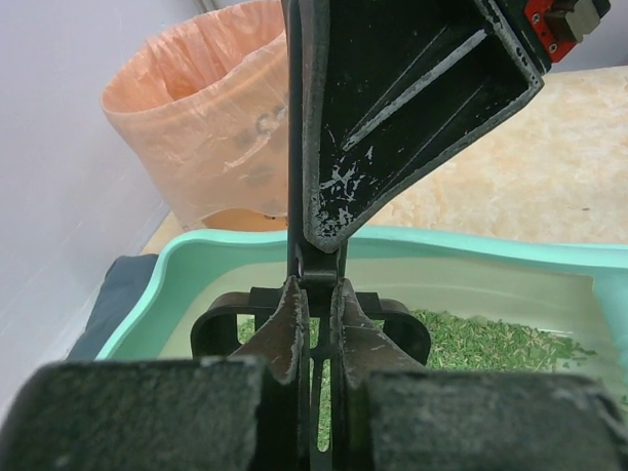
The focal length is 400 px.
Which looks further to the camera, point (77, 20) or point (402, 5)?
point (77, 20)

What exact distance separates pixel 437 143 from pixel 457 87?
0.053 feet

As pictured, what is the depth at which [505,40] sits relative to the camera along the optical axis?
0.315ft

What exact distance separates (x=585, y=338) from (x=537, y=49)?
1.109 ft

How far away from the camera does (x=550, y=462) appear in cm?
2.9

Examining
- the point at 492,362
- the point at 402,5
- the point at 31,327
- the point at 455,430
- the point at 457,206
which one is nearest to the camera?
the point at 455,430

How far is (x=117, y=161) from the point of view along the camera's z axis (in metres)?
0.65

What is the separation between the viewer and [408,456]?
0.096 feet

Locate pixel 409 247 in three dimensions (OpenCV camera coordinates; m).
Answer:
(0.075, 0.010, 0.312)

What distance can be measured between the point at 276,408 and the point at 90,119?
0.69 m

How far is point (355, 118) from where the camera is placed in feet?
0.37

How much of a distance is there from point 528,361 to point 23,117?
65.9cm

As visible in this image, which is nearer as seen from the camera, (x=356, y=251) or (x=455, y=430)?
(x=455, y=430)

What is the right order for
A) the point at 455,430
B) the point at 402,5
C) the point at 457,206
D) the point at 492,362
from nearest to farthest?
1. the point at 455,430
2. the point at 402,5
3. the point at 492,362
4. the point at 457,206

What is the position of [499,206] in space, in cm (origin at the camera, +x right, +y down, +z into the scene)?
(22.2, -3.4, 47.4)

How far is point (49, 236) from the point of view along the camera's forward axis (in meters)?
0.57

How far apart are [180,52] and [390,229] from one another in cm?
39.4

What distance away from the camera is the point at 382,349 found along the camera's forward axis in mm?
84

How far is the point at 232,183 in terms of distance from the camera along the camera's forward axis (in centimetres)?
39.4

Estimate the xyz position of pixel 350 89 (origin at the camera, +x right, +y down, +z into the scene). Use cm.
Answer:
(1.0, -3.9, 10.7)

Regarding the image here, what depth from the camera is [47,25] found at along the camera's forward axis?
549 mm

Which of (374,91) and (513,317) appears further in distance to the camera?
(513,317)

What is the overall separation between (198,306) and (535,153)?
0.45m
